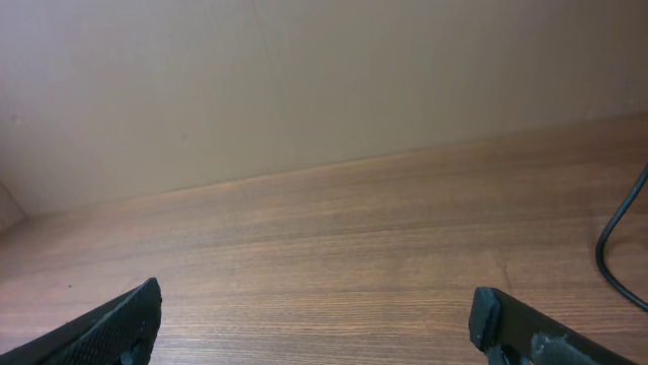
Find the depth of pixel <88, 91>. 0.674m
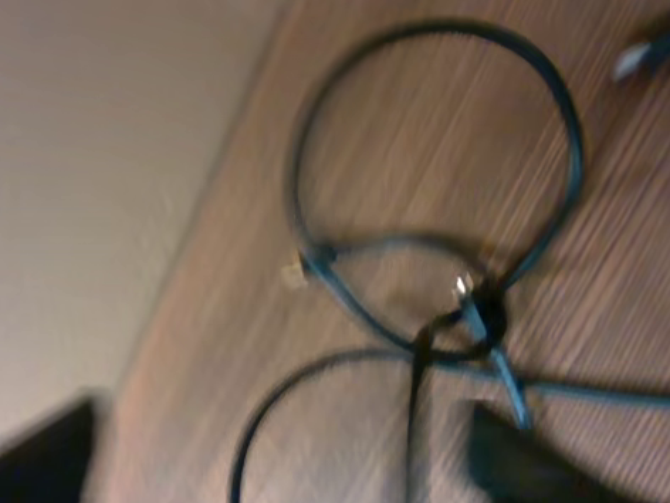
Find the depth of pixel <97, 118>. 0.296m
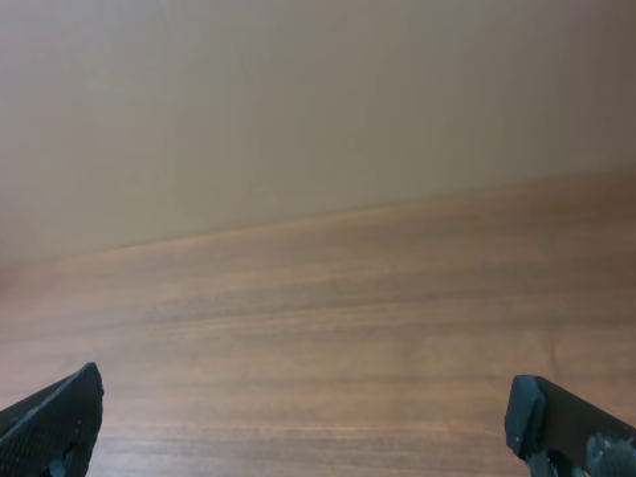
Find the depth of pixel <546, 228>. 0.469m
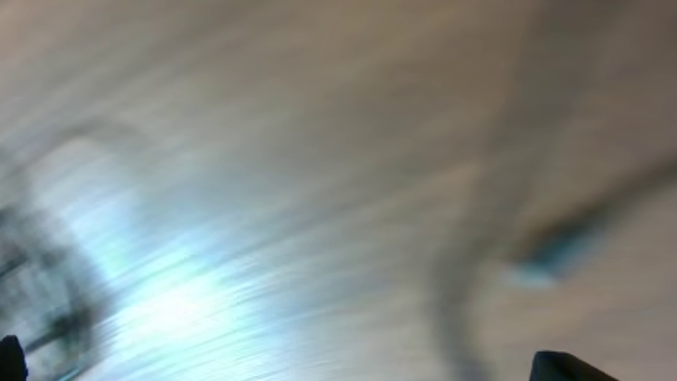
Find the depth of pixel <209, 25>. 0.283m
